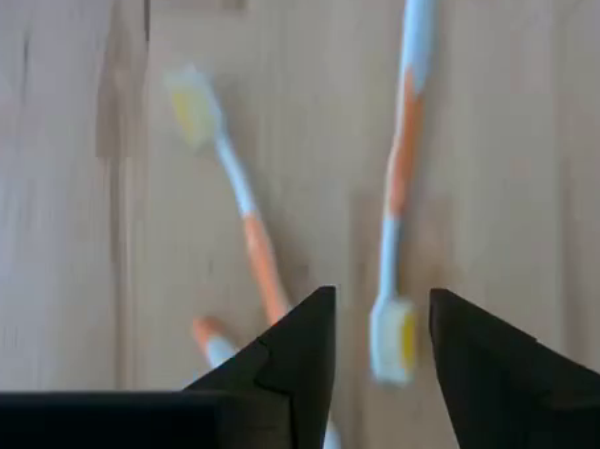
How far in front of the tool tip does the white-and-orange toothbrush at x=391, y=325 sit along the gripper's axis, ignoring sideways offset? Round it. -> 5 cm
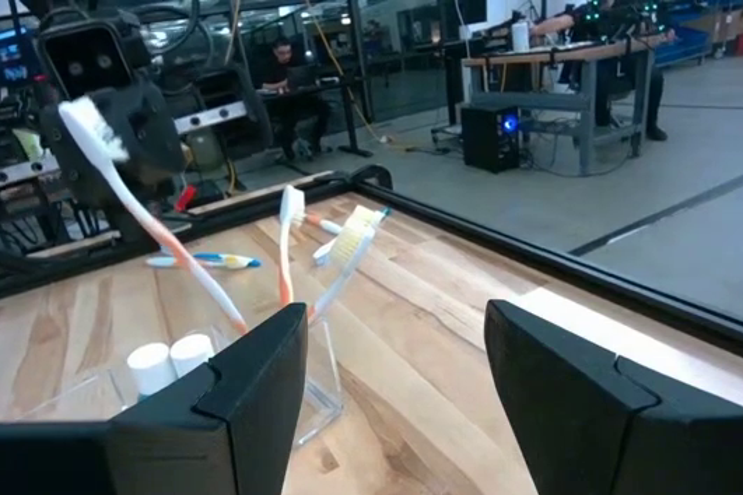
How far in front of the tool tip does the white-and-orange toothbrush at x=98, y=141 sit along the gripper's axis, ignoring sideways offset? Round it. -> 12 cm
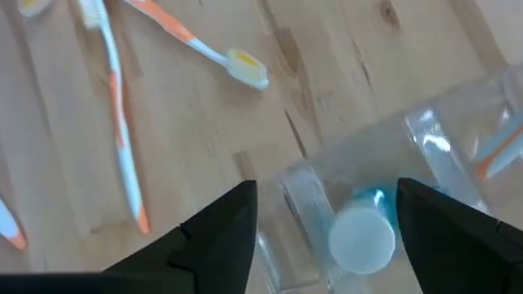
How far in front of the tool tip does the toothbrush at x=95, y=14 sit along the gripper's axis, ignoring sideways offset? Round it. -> 18 cm
